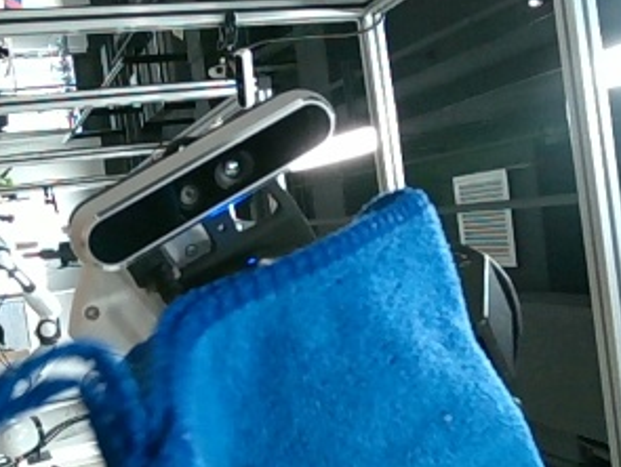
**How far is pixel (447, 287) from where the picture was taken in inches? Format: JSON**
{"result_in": 8.6}

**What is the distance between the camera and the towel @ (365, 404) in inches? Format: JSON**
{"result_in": 7.7}

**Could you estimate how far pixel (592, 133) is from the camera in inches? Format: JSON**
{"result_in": 43.2}

